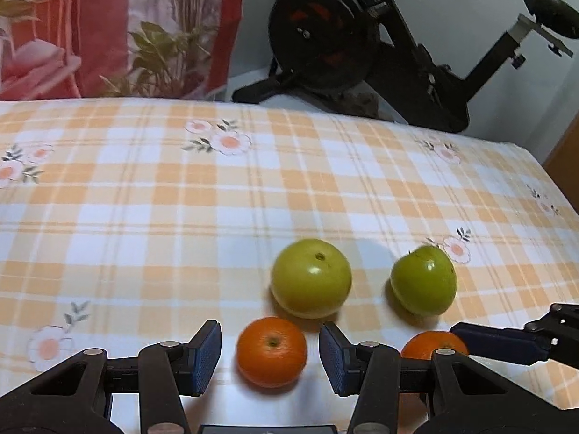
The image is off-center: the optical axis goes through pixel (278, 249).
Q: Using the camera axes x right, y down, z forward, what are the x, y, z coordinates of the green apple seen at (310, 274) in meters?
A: (0.024, 0.016, 0.189)
